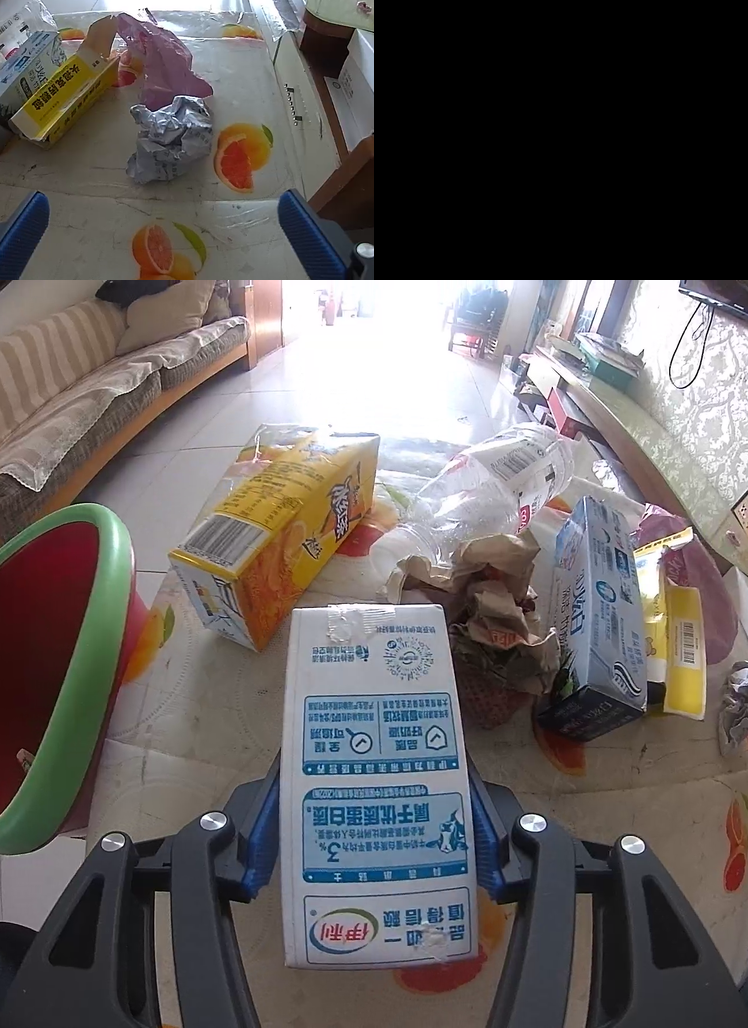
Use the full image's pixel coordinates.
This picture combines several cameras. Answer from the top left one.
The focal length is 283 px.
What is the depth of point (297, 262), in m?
0.172
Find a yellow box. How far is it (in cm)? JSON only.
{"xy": [70, 100], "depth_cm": 25.5}
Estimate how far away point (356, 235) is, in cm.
54.4
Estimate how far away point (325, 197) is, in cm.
43.2
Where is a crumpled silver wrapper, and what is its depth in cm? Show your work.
Location: (171, 141)
Edges: (136, 143), (212, 132)
Size in pixels = sqrt((212 - 136)^2 + (143 - 132)^2) = 77 px
Actual size ≈ 5.8 cm
Depth = focal length * actual size / size in pixels = 283 * 5.8 / 77 = 21.3 cm
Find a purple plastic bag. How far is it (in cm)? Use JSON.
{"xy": [162, 64], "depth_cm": 27.4}
